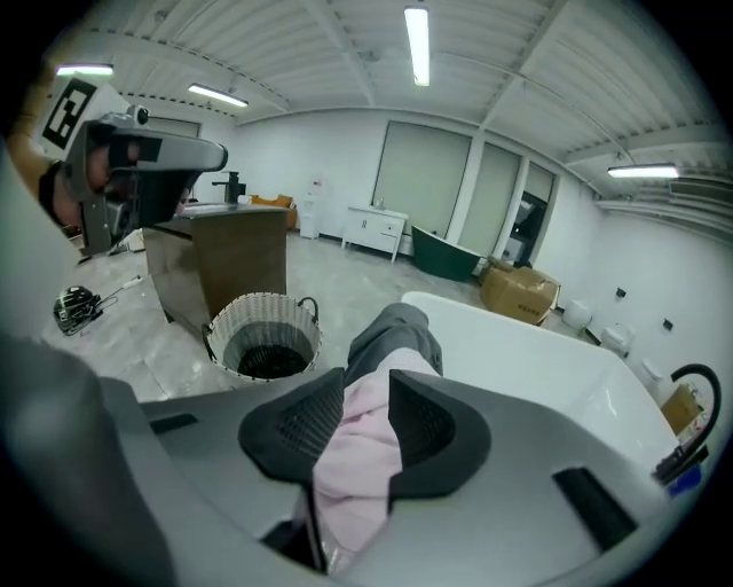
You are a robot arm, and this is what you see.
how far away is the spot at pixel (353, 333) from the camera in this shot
1.21m
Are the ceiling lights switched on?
Yes, they are on.
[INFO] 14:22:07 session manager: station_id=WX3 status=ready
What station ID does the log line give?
The station ID in the log line is WX3.
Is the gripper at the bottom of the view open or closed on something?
The gripper is closed on a piece of pink fabric.
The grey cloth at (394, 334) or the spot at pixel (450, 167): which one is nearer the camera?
The grey cloth at (394, 334)
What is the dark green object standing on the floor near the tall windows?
It is a bathtub.
